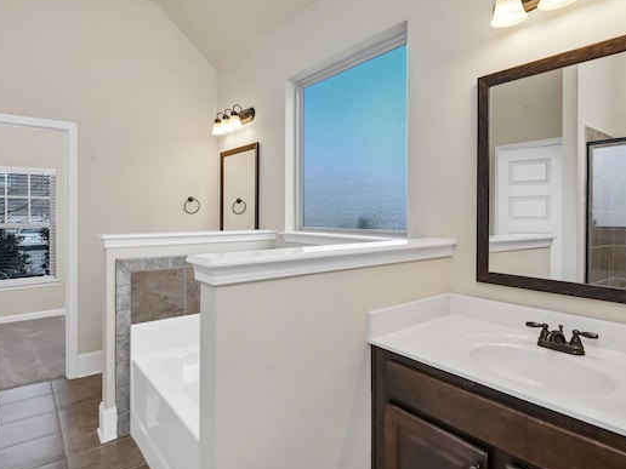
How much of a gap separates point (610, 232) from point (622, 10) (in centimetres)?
77

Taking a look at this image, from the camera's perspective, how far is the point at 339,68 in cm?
267

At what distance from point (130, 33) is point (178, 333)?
2707mm

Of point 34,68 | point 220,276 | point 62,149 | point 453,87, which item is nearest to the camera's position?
point 220,276

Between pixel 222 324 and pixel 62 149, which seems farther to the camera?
pixel 62 149

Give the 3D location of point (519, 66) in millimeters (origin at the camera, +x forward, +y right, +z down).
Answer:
(1554, 865, -704)

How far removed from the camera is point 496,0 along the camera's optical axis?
149 centimetres

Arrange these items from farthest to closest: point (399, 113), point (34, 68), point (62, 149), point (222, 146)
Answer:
1. point (62, 149)
2. point (222, 146)
3. point (34, 68)
4. point (399, 113)

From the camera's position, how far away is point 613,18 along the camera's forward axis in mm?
1294

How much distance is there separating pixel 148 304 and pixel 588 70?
248 cm

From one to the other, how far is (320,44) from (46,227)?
444cm

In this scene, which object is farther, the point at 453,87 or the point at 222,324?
the point at 453,87

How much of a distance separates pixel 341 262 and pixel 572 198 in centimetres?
95

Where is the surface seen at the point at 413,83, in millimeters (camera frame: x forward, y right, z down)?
(2017, 536, -809)

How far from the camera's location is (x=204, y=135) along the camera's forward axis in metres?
3.94

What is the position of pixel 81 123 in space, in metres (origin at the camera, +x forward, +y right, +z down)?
(3.30, -1.91, -0.93)

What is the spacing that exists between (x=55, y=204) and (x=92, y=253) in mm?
2104

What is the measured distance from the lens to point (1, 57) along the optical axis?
3.00 meters

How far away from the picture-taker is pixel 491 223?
168 centimetres

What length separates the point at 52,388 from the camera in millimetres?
3012

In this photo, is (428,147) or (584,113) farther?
(428,147)

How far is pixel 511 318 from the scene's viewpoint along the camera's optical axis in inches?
62.7

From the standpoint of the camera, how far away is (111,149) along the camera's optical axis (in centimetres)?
343
